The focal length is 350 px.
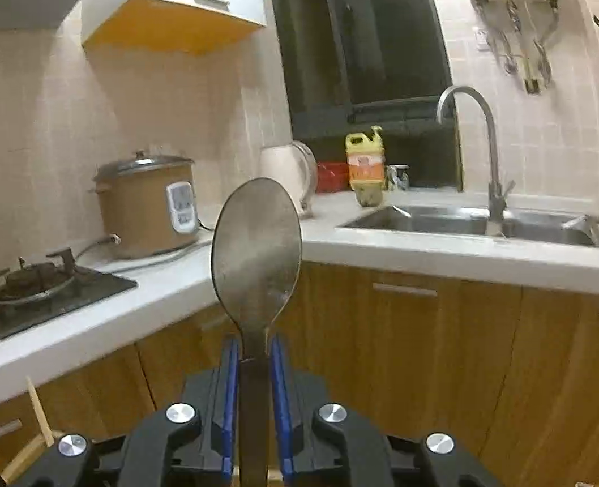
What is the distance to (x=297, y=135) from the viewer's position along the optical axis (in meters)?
1.49

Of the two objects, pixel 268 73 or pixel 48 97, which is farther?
pixel 268 73

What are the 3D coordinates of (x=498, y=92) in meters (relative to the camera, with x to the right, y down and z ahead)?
(0.679, -0.505, 0.950)

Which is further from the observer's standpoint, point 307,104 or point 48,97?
point 307,104

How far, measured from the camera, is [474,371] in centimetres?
65.1

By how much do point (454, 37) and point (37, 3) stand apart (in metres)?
1.29

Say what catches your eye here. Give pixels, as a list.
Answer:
- metal spoon (257, 246)

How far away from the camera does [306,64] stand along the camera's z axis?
140.5cm

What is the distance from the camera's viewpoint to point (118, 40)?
0.90 meters

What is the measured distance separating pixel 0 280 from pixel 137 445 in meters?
0.77

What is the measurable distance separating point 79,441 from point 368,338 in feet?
2.57

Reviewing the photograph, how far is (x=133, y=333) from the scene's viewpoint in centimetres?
47.3

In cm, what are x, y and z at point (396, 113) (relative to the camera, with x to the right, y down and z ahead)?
(37.7, -49.1, 122.6)

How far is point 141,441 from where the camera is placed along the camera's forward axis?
0.07 metres

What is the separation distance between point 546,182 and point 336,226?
750 mm

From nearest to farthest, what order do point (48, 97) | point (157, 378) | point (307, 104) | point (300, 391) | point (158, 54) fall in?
point (300, 391), point (157, 378), point (48, 97), point (158, 54), point (307, 104)

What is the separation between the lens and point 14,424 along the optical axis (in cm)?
31.1

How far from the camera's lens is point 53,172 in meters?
0.83
